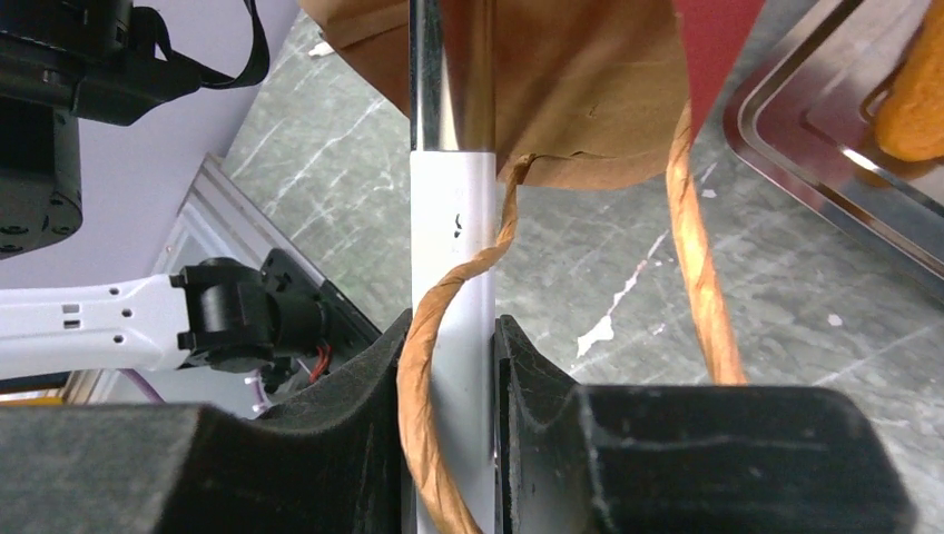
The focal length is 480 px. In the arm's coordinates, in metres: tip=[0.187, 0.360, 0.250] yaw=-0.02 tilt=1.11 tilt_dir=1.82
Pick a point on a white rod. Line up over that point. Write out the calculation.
White rod: pixel (451, 223)
Where the gripper would land: (627, 338)
Gap right in the image ≈ 0.017 m (measured parallel to the ground, though from here the point appears left of the landing spot)
Gap up in the image ≈ 0.022 m
Image right, in the arm's axes = (cos(yaw), sin(yaw)) = (cos(-0.02), sin(-0.02)) = (1.000, -0.020)
Image up, in the arm's axes = (-sin(yaw), cos(yaw)) = (0.020, 1.000)
Move = gap right × image right + gap up × image up = 0.017 × (1.000, -0.020) + 0.022 × (0.020, 1.000) = (0.017, 0.022) m
New position = tip + move = (0.187, 0.360) + (0.017, 0.022) = (0.204, 0.382) m
Length of the move = √(0.017² + 0.022²) = 0.028 m
Lined up already (within 0.02 m)? 0.028 ≥ 0.02, so no
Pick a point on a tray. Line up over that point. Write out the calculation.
Tray: pixel (806, 161)
Where the gripper would land: (627, 338)
Gap right in the image ≈ 0.123 m
Gap up in the image ≈ 0.113 m
Image right, in the arm's axes = (cos(yaw), sin(yaw)) = (cos(-0.02), sin(-0.02)) = (1.000, -0.020)
Image up, in the arm's axes = (-sin(yaw), cos(yaw)) = (0.020, 1.000)
Move = gap right × image right + gap up × image up = 0.123 × (1.000, -0.020) + 0.113 × (0.020, 1.000) = (0.125, 0.111) m
New position = tip + move = (0.187, 0.360) + (0.125, 0.111) = (0.312, 0.471) m
Length of the move = √(0.125² + 0.111²) = 0.167 m
Lined up already (within 0.02 m)? 0.167 ≥ 0.02, so no
